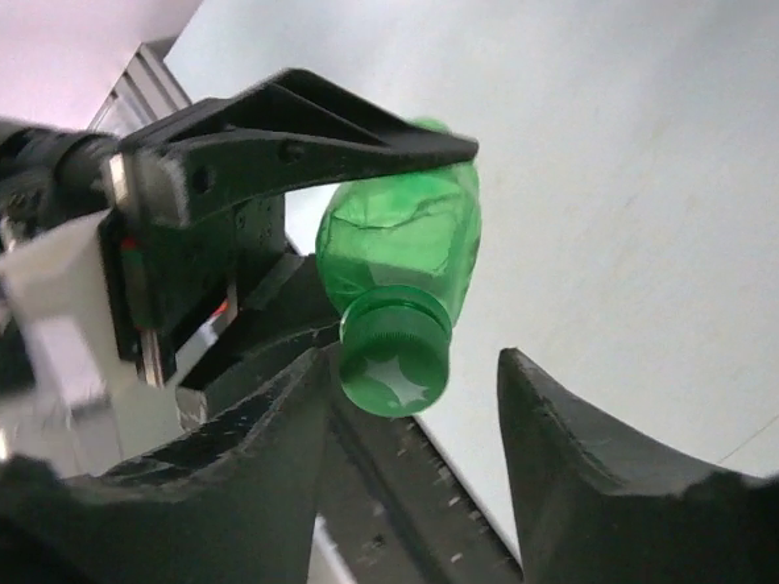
Right now, the green plastic bottle @ (x=400, y=223) is 53 mm from the gripper tips.
The green cap @ (x=392, y=336) lies roughly 10 mm from the fingertips.
